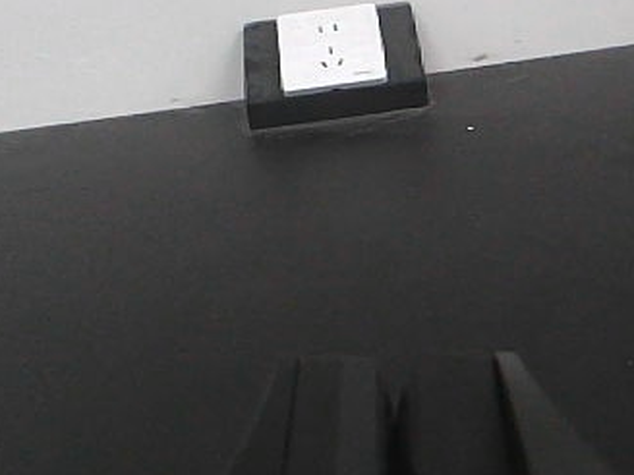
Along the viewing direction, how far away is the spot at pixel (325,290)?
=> 504 millimeters.
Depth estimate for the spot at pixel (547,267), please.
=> 488 millimeters.
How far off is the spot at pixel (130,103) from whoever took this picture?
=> 864 millimeters.
